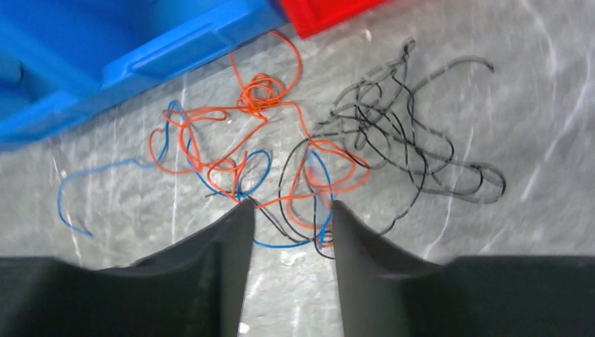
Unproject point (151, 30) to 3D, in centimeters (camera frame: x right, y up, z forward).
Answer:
(-13.5, 12.2, 27.0)

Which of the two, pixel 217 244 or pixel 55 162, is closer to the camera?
pixel 217 244

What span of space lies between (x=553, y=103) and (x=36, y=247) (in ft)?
1.631

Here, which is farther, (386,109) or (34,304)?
(386,109)

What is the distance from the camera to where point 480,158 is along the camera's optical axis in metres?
0.208

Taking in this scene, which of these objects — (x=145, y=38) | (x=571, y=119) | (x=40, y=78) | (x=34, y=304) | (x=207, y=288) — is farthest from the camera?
(x=40, y=78)

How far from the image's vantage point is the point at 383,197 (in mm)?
228

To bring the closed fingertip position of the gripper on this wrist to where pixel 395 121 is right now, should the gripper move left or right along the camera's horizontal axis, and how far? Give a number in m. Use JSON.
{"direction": "right", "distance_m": 0.073}

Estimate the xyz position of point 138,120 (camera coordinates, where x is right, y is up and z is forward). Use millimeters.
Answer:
(-155, 44, 285)

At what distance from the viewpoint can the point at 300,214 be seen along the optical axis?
9.71 inches

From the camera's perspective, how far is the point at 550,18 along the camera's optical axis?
0.628ft

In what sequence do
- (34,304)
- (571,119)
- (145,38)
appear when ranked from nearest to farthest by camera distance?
1. (34,304)
2. (571,119)
3. (145,38)

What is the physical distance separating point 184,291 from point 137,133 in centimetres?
27.1

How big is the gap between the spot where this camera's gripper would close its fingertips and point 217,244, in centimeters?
6.5

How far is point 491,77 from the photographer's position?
0.665ft

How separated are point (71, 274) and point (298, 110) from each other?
0.216 m

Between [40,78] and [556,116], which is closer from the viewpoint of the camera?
[556,116]

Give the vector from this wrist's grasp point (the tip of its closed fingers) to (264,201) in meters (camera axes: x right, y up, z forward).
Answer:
(-0.026, -0.010, 0.105)

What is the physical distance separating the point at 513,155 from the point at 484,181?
0.081 feet

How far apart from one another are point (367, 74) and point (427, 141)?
0.066 m

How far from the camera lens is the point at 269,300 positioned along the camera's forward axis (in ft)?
0.851

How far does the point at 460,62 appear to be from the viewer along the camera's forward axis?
20.7 centimetres

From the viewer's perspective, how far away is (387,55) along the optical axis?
0.220 m

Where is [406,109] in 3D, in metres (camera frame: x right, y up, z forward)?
(0.075, 0.041, 0.219)

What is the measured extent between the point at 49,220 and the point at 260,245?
0.817 feet

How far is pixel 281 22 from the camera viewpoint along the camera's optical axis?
21.3 centimetres

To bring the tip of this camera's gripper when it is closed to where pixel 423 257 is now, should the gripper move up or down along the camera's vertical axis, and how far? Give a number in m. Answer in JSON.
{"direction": "down", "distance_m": 0.048}
